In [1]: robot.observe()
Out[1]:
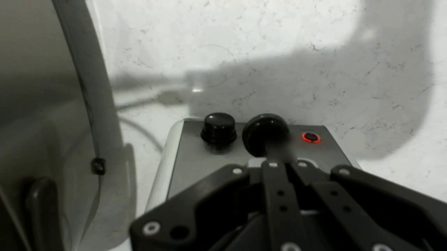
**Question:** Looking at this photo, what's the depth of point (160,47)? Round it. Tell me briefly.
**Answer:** Around 9 inches.

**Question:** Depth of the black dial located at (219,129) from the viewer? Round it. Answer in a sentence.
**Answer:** The camera is 8 inches from the black dial located at (219,129).

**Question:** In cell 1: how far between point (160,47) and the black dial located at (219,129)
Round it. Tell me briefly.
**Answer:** About 4 inches, straight-line.

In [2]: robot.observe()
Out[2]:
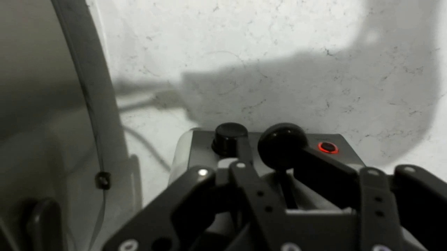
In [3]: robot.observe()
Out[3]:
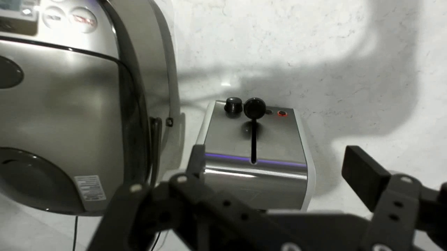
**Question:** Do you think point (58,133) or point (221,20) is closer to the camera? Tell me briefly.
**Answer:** Point (58,133), by the look of it.

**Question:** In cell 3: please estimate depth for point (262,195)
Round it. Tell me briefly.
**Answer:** Looks like 12 inches.

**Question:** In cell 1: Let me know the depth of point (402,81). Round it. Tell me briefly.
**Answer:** Looks like 10 inches.

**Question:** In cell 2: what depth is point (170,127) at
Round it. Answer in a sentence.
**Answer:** It's 10 inches away.

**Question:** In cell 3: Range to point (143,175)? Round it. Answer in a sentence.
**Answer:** The depth is 14 inches.

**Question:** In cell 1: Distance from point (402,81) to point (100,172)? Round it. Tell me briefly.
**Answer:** ~12 inches

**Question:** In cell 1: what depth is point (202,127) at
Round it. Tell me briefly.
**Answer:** 9 inches or so.

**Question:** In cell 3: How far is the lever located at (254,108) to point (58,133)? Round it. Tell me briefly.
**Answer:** Straight line: 9 inches.

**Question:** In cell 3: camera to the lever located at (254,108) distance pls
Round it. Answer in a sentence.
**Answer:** The camera is 14 inches from the lever located at (254,108).

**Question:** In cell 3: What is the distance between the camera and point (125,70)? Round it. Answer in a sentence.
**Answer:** That's 11 inches.

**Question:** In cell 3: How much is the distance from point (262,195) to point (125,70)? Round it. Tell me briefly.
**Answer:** Looks like 8 inches.

